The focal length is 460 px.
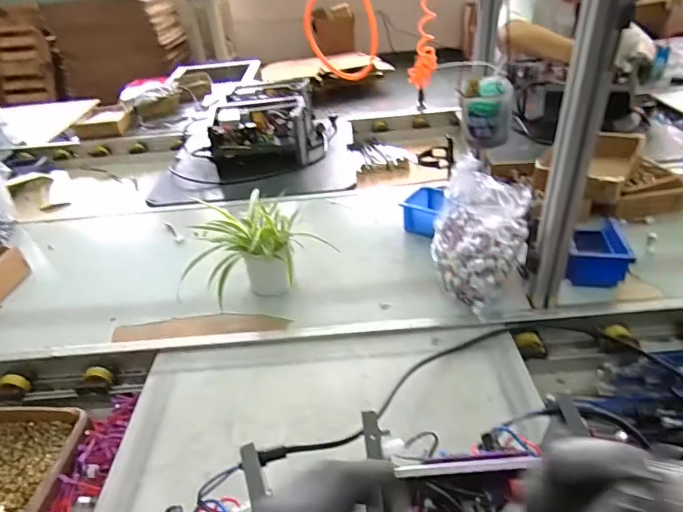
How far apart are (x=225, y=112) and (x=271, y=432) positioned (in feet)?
3.287

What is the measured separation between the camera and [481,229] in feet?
2.462

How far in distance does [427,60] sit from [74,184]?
135.4 cm

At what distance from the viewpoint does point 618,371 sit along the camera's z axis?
28.66 inches

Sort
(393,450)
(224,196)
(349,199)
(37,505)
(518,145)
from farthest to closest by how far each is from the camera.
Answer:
(518,145)
(224,196)
(349,199)
(37,505)
(393,450)

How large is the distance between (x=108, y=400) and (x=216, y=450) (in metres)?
0.257

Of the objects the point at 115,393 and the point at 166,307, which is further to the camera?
the point at 166,307

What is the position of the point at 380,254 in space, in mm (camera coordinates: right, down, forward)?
(81, -3, 938)

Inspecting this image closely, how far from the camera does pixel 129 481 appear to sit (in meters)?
0.604

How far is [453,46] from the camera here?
63.00 inches

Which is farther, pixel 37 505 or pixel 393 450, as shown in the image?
pixel 37 505

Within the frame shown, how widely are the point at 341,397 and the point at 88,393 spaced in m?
0.445

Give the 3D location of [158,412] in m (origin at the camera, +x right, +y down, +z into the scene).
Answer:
(-0.276, 0.236, 0.688)

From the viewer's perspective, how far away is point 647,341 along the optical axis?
0.768 meters

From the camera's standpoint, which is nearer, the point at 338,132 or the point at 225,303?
the point at 225,303

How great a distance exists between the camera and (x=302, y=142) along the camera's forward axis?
135.2cm

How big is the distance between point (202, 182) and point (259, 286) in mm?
625

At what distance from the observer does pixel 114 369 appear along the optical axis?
806 millimetres

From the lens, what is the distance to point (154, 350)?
80.2cm

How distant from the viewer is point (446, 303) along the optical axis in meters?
0.811

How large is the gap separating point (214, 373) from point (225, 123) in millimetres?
841

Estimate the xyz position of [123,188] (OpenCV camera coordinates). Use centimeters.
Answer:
(-78.4, -24.2, 163.8)

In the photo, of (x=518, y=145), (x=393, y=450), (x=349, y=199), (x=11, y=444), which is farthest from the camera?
(x=518, y=145)
